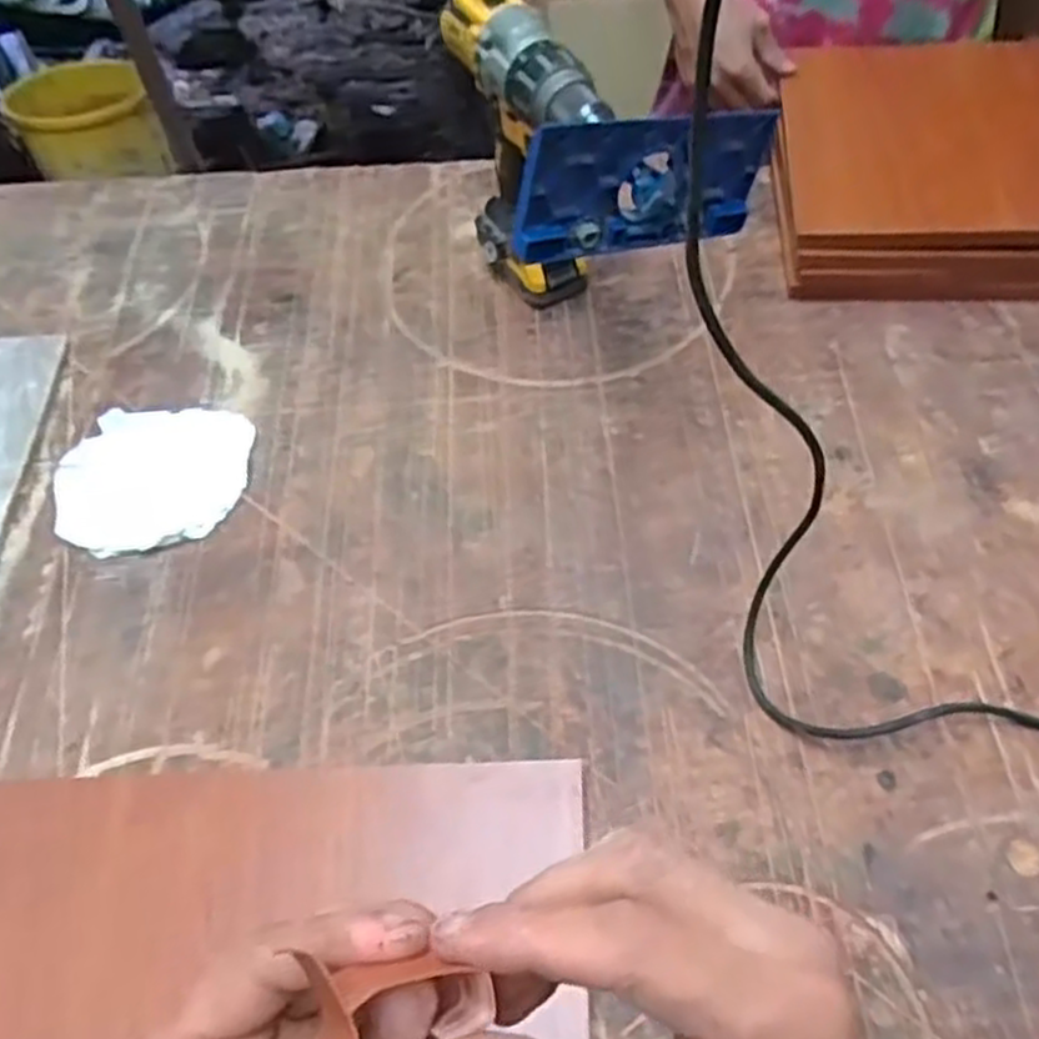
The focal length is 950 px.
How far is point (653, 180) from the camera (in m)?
0.654
